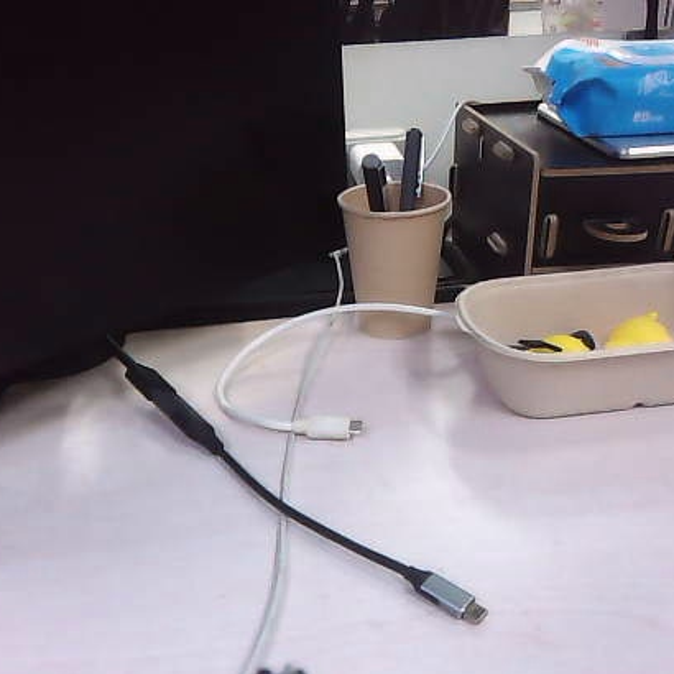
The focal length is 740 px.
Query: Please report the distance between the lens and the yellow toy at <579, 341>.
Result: 44.5cm
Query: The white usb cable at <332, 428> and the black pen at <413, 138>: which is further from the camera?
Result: the black pen
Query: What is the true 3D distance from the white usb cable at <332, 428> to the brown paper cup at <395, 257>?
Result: 13.7cm
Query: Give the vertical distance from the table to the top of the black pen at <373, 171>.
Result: 12.4cm
